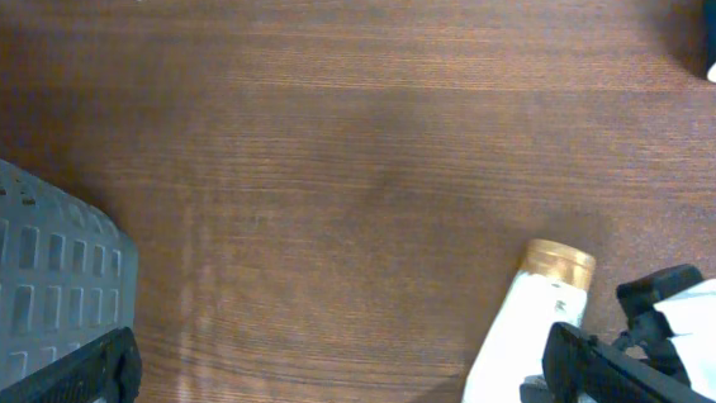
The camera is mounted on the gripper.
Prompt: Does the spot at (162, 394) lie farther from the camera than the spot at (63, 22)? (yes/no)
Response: No

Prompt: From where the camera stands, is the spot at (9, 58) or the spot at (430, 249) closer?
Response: The spot at (430, 249)

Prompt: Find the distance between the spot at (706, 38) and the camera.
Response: 38.4 cm

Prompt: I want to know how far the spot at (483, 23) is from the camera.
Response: 40.9 cm

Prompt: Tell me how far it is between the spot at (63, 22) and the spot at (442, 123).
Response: 44.5 cm

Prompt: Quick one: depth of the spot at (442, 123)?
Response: 38.7 cm

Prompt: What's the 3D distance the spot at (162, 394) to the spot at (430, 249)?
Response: 26.4 cm

